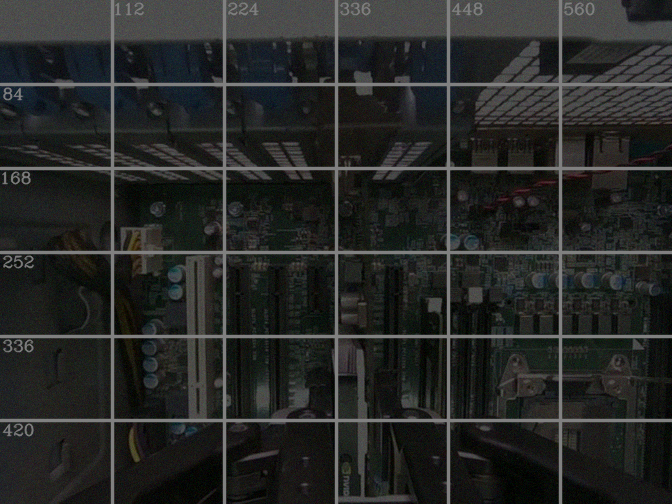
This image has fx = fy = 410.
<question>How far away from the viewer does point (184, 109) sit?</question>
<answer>4.3 inches</answer>
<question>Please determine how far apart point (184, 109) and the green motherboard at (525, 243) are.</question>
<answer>7.2 inches</answer>
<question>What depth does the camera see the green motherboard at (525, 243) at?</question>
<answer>8.6 inches</answer>
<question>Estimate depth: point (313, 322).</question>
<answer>8.7 inches</answer>
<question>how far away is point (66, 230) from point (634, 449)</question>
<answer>12.0 inches</answer>
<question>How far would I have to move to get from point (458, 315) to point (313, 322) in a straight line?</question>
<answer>3.0 inches</answer>
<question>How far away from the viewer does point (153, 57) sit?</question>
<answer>3.7 inches</answer>
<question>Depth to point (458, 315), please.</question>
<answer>8.5 inches</answer>
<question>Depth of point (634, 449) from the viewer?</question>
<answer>8.8 inches</answer>
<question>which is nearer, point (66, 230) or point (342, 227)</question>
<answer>point (66, 230)</answer>
